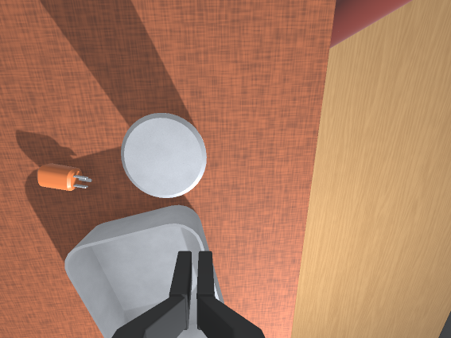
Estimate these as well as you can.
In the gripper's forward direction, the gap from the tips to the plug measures 15.4 centimeters.
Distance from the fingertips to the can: 9.9 centimeters.
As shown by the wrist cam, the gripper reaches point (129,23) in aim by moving up.
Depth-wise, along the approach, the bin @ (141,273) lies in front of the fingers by 18.8 centimeters.
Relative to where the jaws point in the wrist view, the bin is 16.5 centimeters down.
